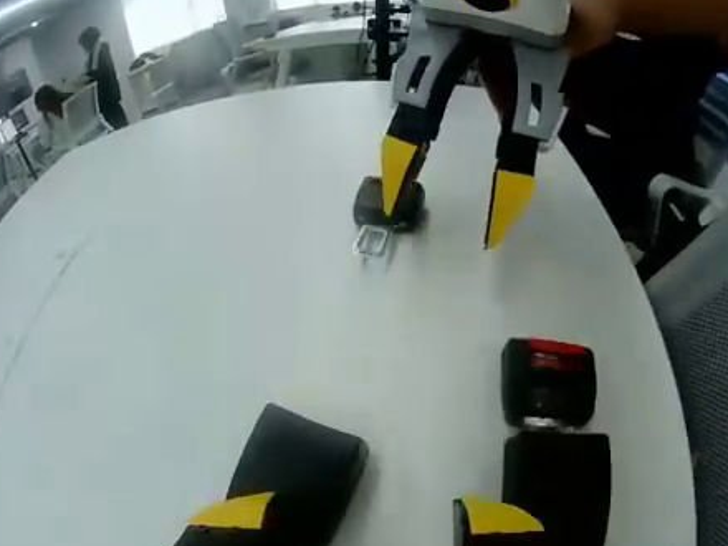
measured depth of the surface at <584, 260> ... 24 centimetres
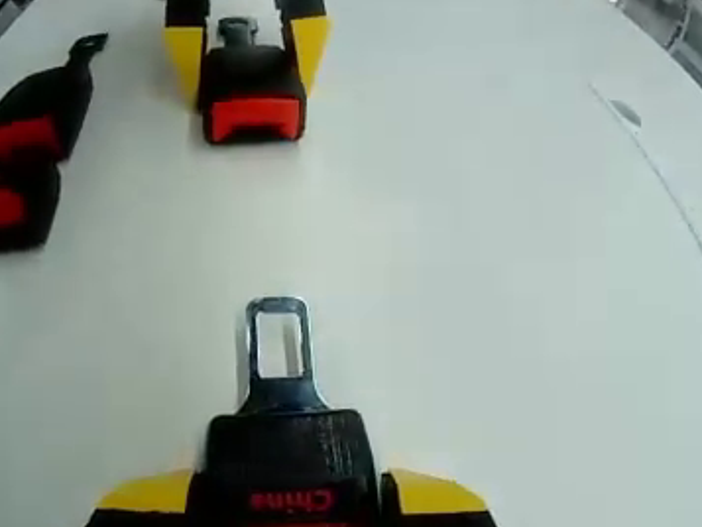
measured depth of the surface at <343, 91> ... 26 centimetres
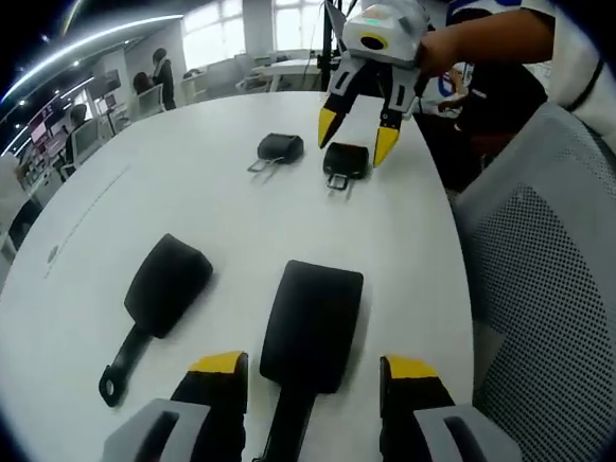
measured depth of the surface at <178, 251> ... 15 centimetres
